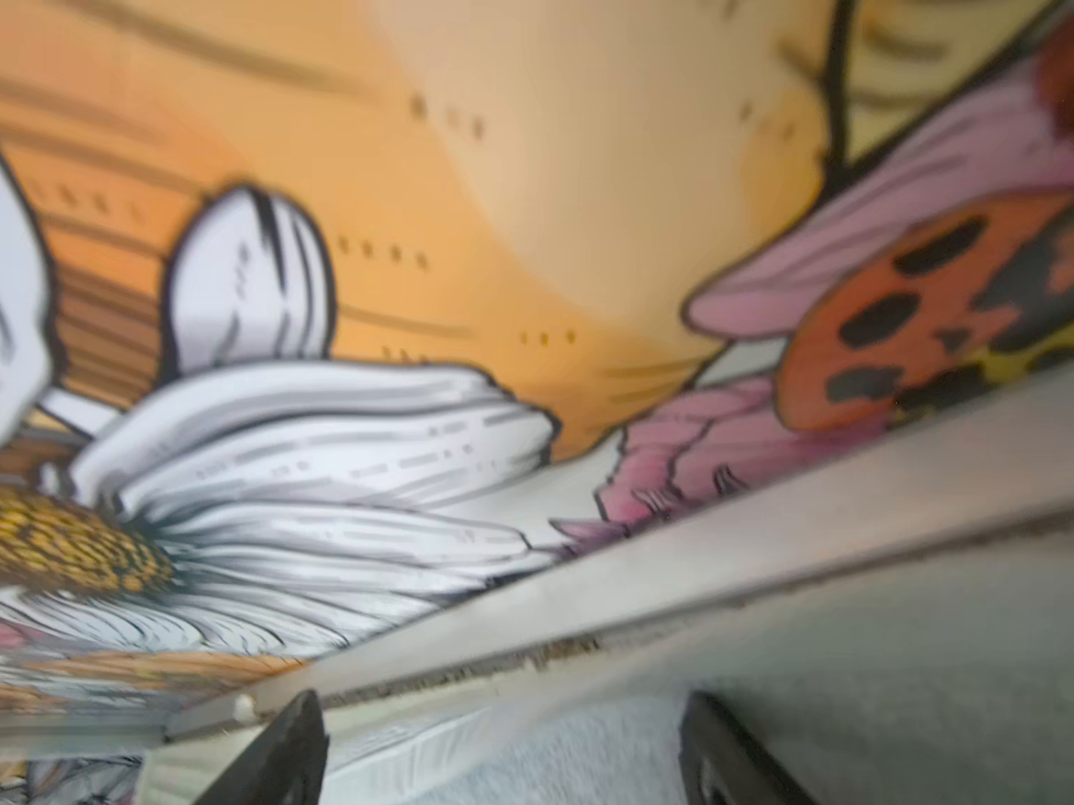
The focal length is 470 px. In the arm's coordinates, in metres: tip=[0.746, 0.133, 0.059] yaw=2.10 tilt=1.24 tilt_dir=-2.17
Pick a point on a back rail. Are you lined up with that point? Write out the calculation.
Back rail: at (789, 511)
Where the gripper would land, going straight down: (628, 723)
Offset right in the picture ≈ 0.048 m
Offset up in the picture ≈ 0.038 m
Picture right, in the arm's axes = (cos(yaw), sin(yaw)) = (cos(2.10), sin(2.10)) = (-0.505, 0.863)
Picture up, in the arm's axes = (-sin(yaw), cos(yaw)) = (-0.863, -0.505)
Move = offset right × picture right + offset up × picture up = 0.048 × (-0.505, 0.863) + 0.038 × (-0.863, -0.505) = (-0.057, 0.022) m
Goal = tip + move = (0.746, 0.133) + (-0.057, 0.022) = (0.689, 0.155) m
Distance to move = √((-0.057)² + 0.022²) = 0.061 m
Lined up (within 0.02 m)? 0.061 ≥ 0.02, so no
